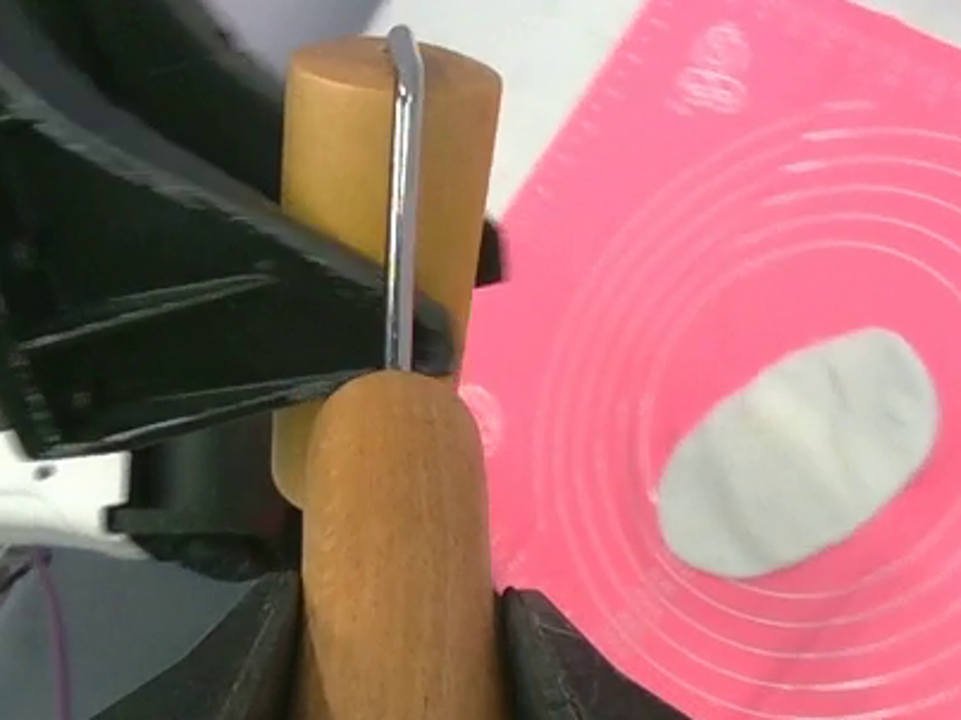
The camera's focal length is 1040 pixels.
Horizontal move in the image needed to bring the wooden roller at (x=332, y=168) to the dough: right.
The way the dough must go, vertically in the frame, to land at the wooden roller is up.
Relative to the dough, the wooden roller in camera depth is closer.
